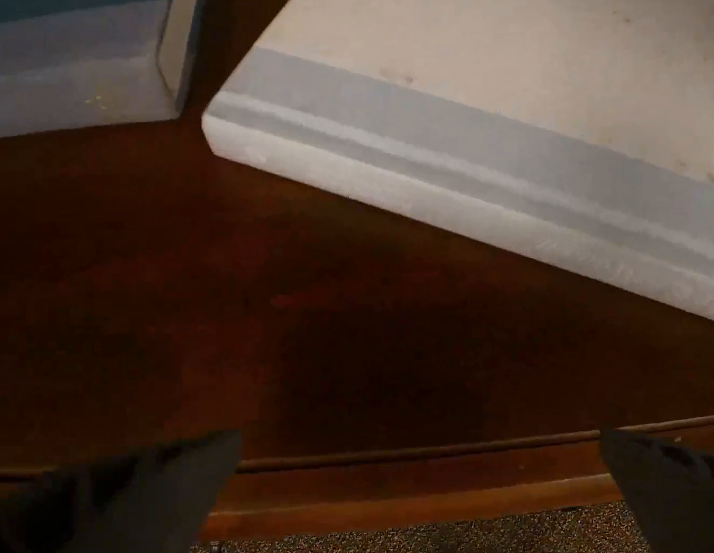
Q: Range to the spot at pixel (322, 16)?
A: about 7.6 in
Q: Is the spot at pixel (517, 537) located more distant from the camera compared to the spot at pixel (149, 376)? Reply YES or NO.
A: YES
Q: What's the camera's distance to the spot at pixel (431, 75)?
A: about 7.0 in
